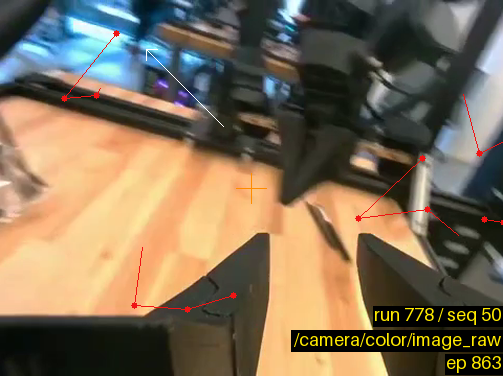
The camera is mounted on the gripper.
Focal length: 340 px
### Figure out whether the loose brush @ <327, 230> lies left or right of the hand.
right

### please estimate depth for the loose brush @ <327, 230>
51 cm

